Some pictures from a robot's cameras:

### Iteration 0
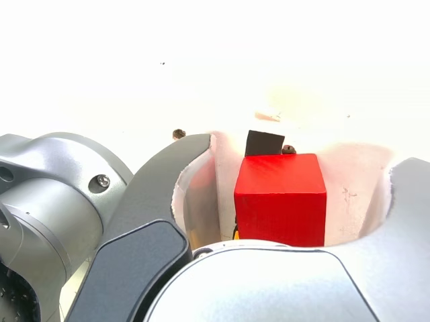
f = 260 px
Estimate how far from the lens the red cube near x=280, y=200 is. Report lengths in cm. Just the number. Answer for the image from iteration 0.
11.5

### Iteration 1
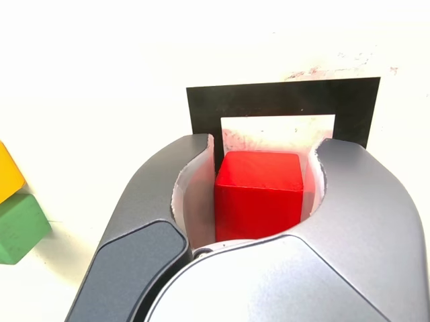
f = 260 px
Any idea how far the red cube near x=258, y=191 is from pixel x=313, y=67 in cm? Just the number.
6.7
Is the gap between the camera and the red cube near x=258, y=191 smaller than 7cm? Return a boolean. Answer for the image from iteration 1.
false
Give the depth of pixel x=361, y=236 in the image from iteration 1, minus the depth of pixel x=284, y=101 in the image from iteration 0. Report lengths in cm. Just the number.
-7.6
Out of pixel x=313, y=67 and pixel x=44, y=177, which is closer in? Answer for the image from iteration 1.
pixel x=313, y=67
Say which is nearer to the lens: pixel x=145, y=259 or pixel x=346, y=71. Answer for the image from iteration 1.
pixel x=145, y=259
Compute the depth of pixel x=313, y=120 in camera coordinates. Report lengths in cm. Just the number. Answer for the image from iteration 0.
13.7
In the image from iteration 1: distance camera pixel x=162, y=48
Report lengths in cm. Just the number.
13.8
